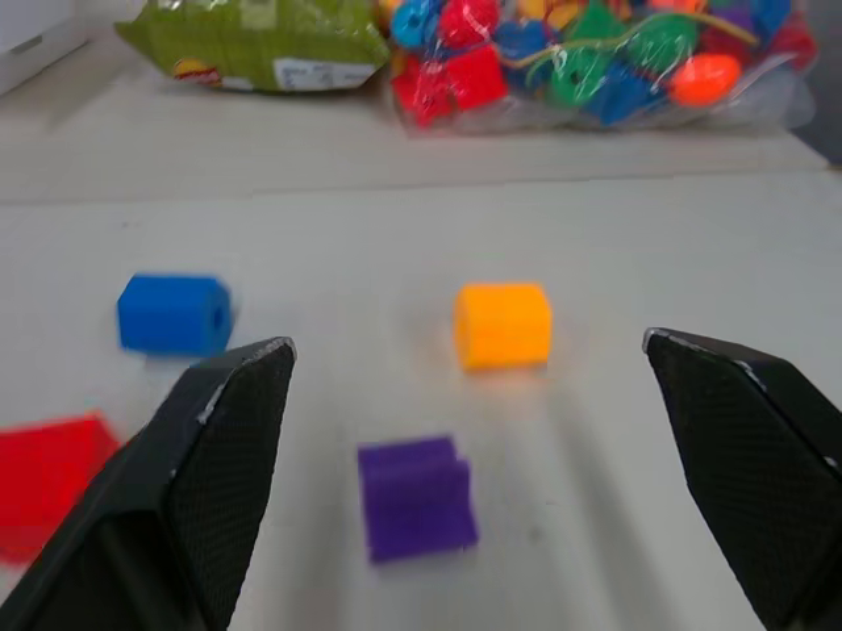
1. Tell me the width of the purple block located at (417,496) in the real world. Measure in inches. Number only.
1.2
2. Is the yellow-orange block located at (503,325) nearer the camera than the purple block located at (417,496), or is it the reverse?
purple block
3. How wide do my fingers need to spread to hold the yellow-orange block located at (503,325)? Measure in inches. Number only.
1.4
